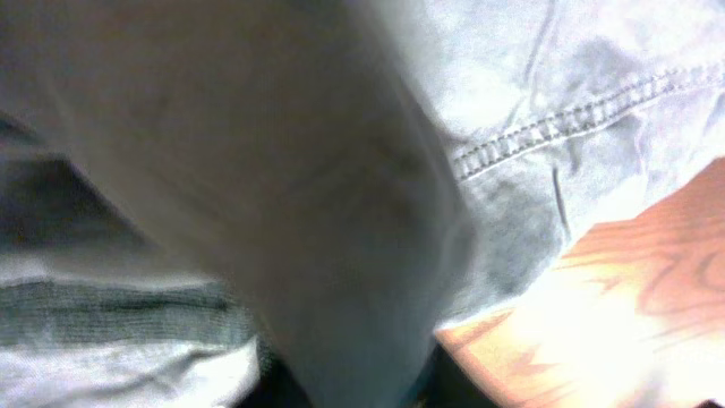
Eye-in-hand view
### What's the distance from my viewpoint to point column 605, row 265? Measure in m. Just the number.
0.275

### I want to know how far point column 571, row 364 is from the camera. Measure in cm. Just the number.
28.4

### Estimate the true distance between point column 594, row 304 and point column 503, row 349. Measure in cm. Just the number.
9.5

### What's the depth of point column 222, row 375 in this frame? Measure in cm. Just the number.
14.7

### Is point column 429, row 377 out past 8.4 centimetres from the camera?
no

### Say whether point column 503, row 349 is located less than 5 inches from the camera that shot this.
no

